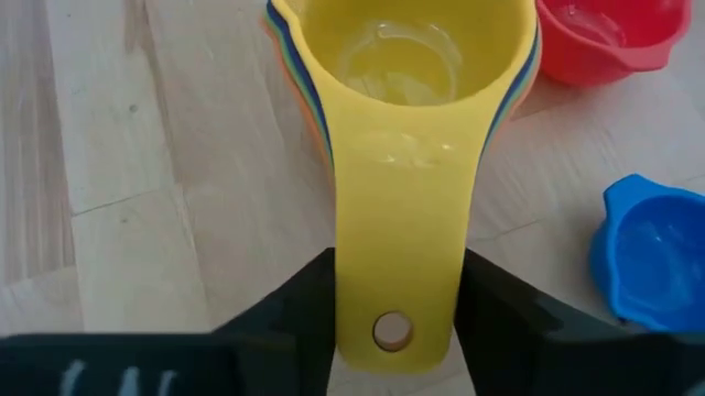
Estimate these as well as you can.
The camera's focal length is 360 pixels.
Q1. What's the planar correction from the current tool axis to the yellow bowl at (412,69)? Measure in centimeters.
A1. right 0.8, up 5.5

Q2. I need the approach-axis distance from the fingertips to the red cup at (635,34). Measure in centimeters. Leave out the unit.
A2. 6.9

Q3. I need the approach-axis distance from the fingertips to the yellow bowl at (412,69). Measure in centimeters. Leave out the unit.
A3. 2.5

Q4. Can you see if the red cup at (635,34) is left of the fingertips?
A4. no

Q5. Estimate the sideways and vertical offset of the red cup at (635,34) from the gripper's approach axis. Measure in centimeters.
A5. right 10.7, up 6.8

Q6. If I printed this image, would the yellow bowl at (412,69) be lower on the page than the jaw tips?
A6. no

